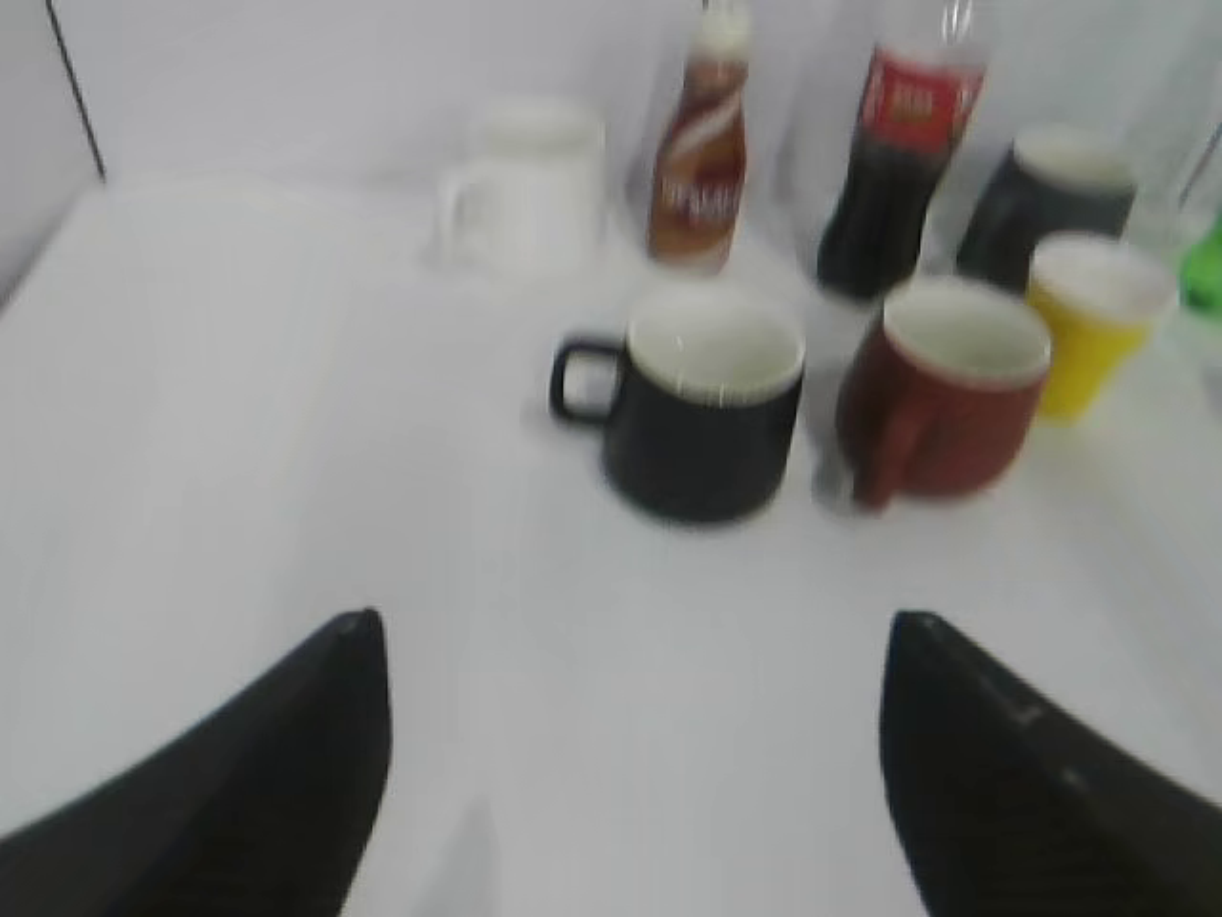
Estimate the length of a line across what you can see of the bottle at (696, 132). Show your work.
Actual size ~ 4.5 cm
Endpoints: (669, 128), (744, 141)
Size in the image = sqrt((744 - 669)**2 + (141 - 128)**2) = 76 px
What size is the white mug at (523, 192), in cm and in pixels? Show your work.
Actual size ~ 11.0 cm
Endpoints: (523, 100), (523, 276)
Size in the image = 276 - 100 = 176 px
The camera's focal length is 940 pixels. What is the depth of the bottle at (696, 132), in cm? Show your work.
Depth = focal length * actual size / size in the image = 940 * 4.5 / 76 = 55.7 cm
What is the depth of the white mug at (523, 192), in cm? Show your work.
Depth = focal length * actual size / size in the image = 940 * 11.0 / 176 = 58.8 cm
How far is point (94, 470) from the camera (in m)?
0.437
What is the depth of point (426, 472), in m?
0.454
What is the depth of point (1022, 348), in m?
0.448
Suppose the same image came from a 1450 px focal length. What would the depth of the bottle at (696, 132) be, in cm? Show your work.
Depth = focal length * actual size / size in the image = 1450 * 4.5 / 76 = 85.9 cm
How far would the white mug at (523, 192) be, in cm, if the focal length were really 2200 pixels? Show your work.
Depth = focal length * actual size / size in the image = 2200 * 11.0 / 176 = 137.5 cm
